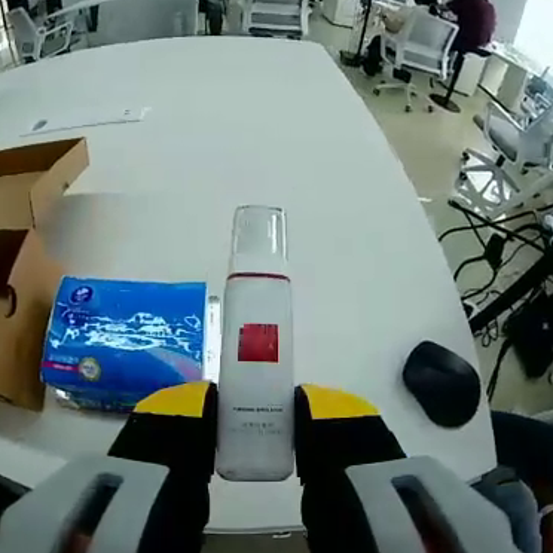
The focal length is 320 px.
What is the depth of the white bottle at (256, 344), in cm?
11.0
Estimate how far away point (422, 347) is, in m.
0.265
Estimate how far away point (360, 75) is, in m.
2.666
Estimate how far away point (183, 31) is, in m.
1.055
